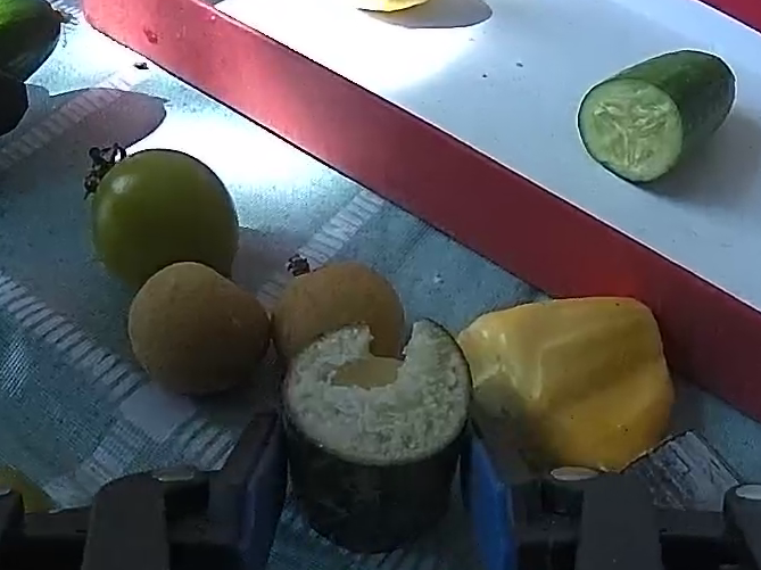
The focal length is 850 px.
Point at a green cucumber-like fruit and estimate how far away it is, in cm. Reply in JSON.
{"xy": [661, 107], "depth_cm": 24.4}
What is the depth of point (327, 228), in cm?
22.9
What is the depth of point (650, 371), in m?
0.186
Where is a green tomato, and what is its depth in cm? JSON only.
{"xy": [162, 209], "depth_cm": 18.6}
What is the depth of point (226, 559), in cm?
9.0
